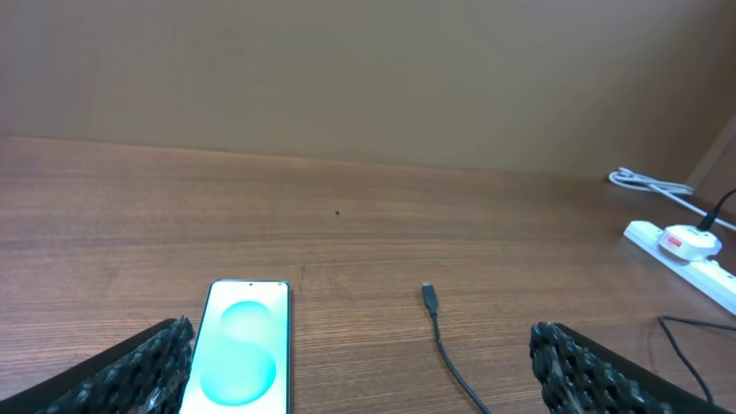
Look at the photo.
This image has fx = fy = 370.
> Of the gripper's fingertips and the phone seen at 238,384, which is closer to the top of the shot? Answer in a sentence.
The gripper's fingertips are nearer the top of the shot than the phone seen at 238,384.
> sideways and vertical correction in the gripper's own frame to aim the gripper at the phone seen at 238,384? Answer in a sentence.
Move the gripper 8.9 cm to the left and 14.8 cm down.
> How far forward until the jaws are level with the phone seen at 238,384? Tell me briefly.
10.4 cm or so.
